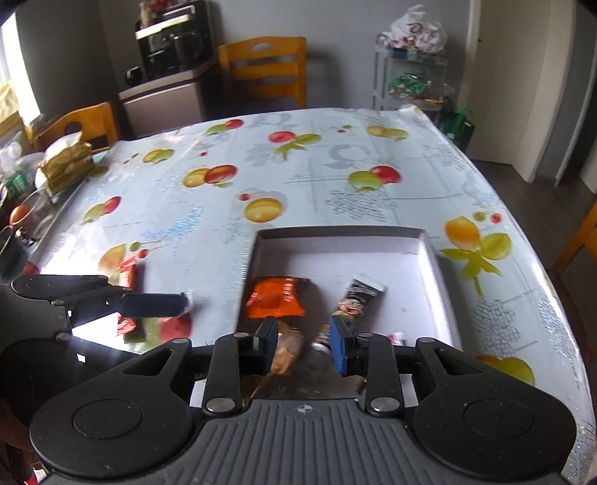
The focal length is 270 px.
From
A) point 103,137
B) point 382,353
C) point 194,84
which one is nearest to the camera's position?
point 382,353

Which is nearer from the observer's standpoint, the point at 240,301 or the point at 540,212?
the point at 240,301

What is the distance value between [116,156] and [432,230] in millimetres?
734

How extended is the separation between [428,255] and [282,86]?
49.89 inches

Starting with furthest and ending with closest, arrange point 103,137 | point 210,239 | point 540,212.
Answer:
1. point 540,212
2. point 103,137
3. point 210,239

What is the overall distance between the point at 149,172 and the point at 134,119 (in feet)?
2.77

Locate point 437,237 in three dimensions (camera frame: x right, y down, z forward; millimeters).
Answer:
(175, -25, 338)

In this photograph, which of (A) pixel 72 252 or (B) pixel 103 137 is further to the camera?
(B) pixel 103 137

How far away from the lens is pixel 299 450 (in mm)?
43

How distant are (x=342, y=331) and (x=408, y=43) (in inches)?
52.71

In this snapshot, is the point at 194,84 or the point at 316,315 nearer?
the point at 316,315

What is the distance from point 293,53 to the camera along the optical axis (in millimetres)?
1076

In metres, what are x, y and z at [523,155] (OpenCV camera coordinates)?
(1.811, -0.829, 1.652)

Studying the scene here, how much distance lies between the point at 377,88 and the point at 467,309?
53.43 inches

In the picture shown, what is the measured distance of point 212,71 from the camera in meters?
1.09

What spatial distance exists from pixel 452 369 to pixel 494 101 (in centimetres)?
216.9

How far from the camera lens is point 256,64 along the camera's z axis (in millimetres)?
1162

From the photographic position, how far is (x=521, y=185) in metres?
1.64

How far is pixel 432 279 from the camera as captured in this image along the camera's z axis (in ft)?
0.89

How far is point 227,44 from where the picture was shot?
3.362 ft

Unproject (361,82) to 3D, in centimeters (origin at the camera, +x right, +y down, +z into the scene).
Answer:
(30.6, -93.4, 126.7)

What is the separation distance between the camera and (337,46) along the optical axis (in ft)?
3.66

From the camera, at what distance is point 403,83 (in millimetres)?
1148
